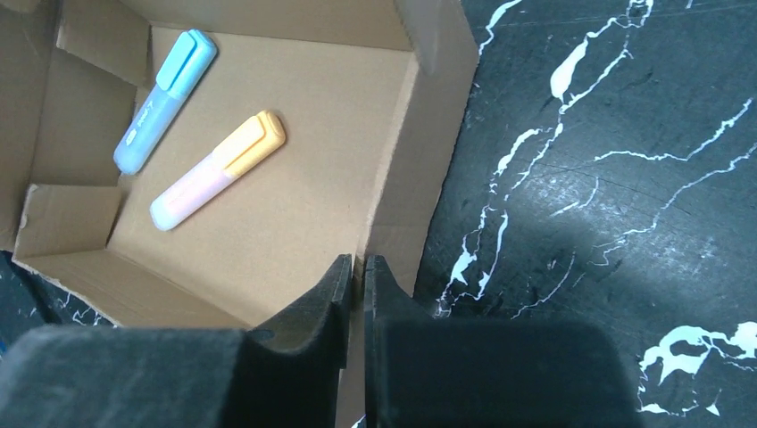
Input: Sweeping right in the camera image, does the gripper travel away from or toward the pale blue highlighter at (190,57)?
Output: away from
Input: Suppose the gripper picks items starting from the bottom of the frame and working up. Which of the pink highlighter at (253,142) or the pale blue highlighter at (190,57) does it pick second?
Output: the pale blue highlighter
